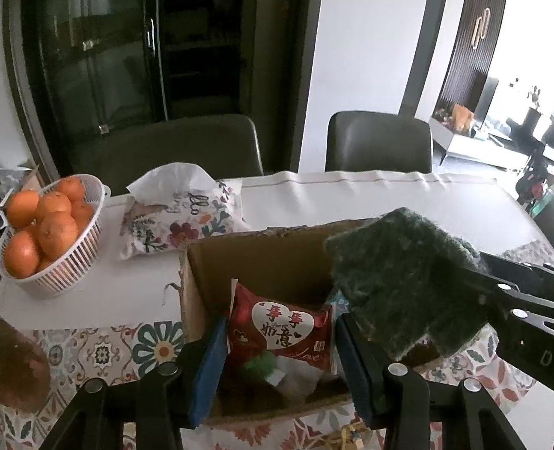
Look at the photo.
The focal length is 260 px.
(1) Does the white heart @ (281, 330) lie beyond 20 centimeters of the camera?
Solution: no
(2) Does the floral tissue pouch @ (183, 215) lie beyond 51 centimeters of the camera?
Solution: no
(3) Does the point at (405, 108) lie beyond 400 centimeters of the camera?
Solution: no
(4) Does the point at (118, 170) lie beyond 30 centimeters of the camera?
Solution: yes
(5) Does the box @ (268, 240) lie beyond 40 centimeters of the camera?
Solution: no
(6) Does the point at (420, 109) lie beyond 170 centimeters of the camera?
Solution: yes
